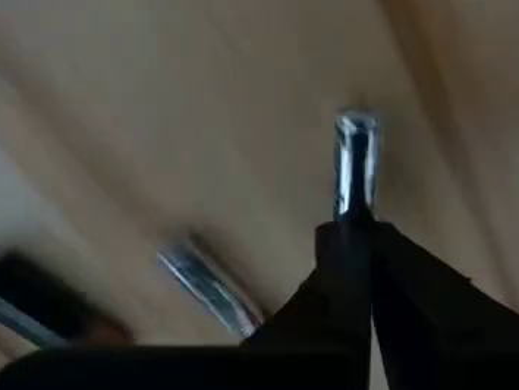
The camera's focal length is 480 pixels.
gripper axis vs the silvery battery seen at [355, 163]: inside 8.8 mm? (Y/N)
N.

